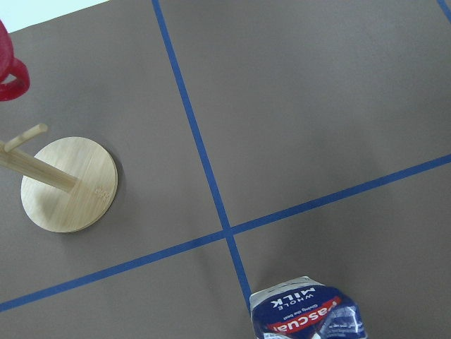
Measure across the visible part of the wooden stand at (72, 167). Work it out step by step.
True size ≈ 12.8 cm
Endpoints: (21, 196), (105, 150)
Size in the image = √((105 − 21)² + (196 − 150)²) = 96 px
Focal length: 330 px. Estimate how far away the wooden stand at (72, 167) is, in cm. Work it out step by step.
Depth = focal length × true size / size in the image = 330 × 12.8 / 96 = 44.0 cm
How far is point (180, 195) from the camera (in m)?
0.44
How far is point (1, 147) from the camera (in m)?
0.30
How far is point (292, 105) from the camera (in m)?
0.46
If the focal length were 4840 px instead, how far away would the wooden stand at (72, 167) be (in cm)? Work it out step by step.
Depth = focal length × true size / size in the image = 4840 × 12.8 / 96 = 645.3 cm
